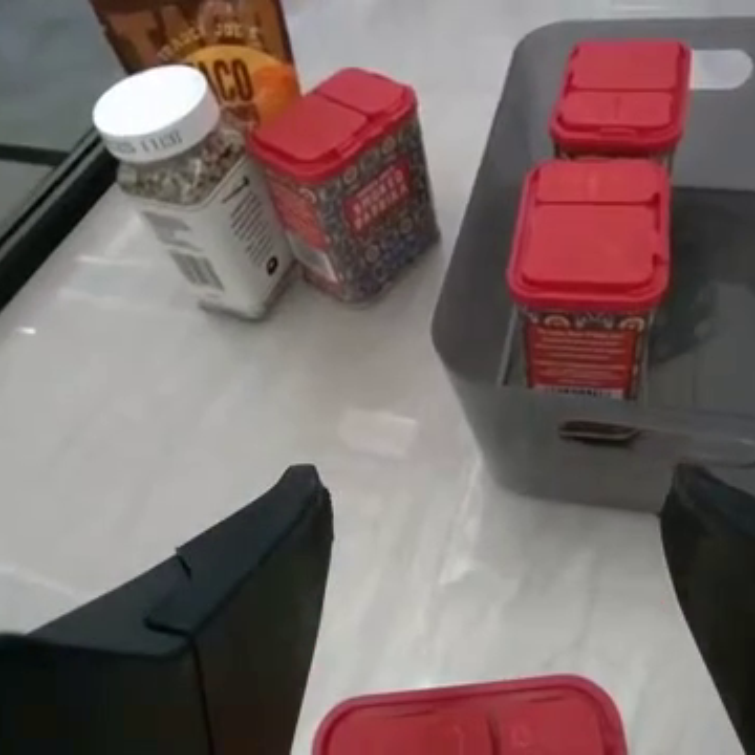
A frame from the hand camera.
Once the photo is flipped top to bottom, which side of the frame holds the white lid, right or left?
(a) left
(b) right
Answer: a
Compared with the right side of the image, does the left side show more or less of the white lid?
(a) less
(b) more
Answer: b
